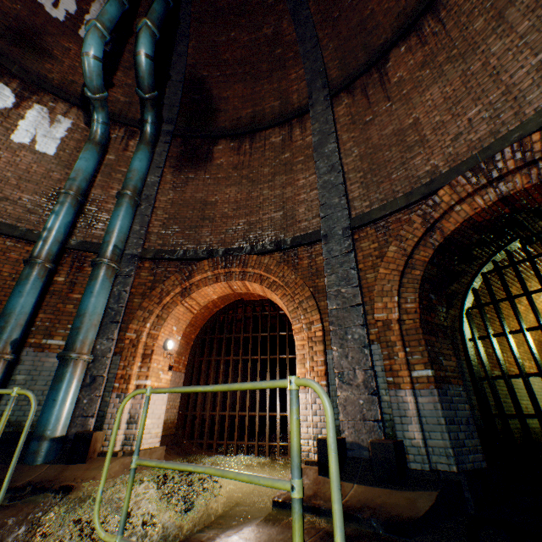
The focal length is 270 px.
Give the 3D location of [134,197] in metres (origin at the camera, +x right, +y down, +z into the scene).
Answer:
(-3.75, -2.01, 7.44)

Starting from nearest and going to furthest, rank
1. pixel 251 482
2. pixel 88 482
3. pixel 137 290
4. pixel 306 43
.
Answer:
pixel 251 482 → pixel 88 482 → pixel 137 290 → pixel 306 43

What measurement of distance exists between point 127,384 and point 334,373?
4.30m

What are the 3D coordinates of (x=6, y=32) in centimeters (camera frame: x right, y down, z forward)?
(-774, -698, 793)

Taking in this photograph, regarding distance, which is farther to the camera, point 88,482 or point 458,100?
point 458,100

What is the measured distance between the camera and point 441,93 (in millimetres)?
5555

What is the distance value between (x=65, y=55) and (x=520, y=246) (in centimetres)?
1449

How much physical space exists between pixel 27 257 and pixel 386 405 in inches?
325

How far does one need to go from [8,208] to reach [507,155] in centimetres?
1027

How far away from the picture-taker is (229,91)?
1039cm

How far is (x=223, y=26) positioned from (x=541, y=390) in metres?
16.8

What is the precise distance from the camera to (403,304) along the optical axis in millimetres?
4770

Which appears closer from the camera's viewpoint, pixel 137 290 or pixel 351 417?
pixel 351 417

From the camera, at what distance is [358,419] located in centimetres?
434

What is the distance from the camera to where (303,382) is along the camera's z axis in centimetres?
155

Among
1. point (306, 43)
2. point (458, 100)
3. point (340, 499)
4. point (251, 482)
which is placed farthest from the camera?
point (306, 43)

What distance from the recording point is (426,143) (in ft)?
18.1

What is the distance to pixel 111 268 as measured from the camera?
6410 millimetres

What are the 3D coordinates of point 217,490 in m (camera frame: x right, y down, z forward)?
(-0.97, 3.98, 4.91)

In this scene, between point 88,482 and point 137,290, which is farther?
point 137,290

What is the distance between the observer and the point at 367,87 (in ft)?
24.6

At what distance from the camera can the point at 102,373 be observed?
18.7ft

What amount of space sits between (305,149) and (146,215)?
5.00 metres
